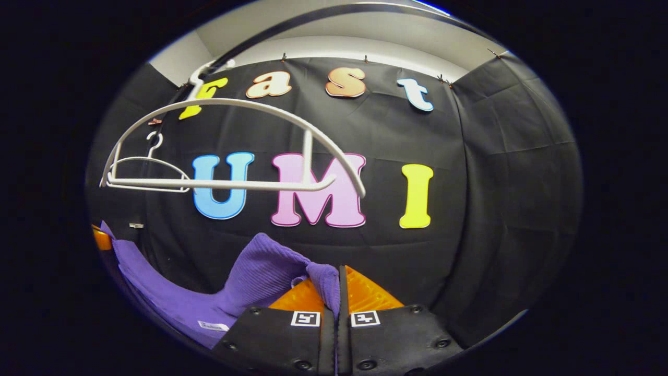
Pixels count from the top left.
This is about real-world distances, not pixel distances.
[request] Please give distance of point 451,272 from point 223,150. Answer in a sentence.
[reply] The estimated distance from point 223,150 to point 451,272 is 130.3 centimetres.
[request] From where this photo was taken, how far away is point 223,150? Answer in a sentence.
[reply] Point 223,150 is at a depth of 57.1 centimetres.
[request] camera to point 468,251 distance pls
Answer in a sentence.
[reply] Measured from the camera, point 468,251 is 61.4 centimetres away.
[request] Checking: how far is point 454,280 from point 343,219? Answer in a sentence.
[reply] The real-world distance between point 454,280 and point 343,219 is approximately 75.0 centimetres.
